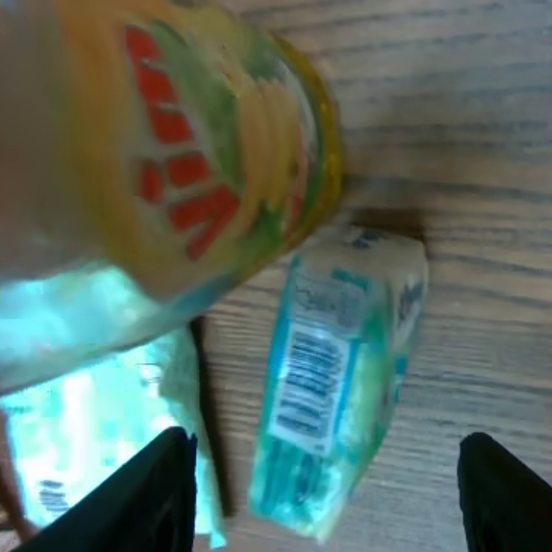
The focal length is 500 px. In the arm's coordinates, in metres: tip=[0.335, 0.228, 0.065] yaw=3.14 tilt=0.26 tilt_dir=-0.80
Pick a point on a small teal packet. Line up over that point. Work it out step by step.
Small teal packet: pixel (333, 373)
Spot straight below the gripper: (357, 398)
Offset right in the picture ≈ -0.005 m
Offset up in the picture ≈ 0.005 m
Picture right, in the arm's axes = (cos(yaw), sin(yaw)) = (cos(3.14), sin(3.14)) = (-1.000, 0.002)
Picture up, in the arm's axes = (-sin(yaw), cos(yaw)) = (-0.002, -1.000)
Move = offset right · picture right + offset up · picture up = -0.005 · (-1.000, 0.002) + 0.005 · (-0.002, -1.000) = (0.005, -0.005) m
Goal = tip + move = (0.335, 0.228) + (0.005, -0.005) = (0.340, 0.223) m
Distance to move = √(0.005² + (-0.005)²) = 0.007 m
Lined up before the move (within 0.02 m)? 0.007 < 0.02, so yes
